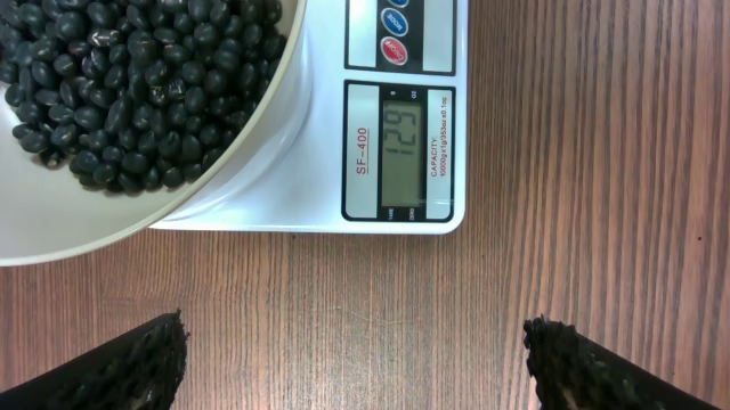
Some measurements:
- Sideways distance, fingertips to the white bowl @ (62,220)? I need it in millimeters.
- 108 mm to the left to line up with the white bowl @ (62,220).
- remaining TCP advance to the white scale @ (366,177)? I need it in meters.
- 0.096 m more.
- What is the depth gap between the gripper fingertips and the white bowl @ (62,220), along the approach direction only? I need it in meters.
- Roughly 0.044 m.
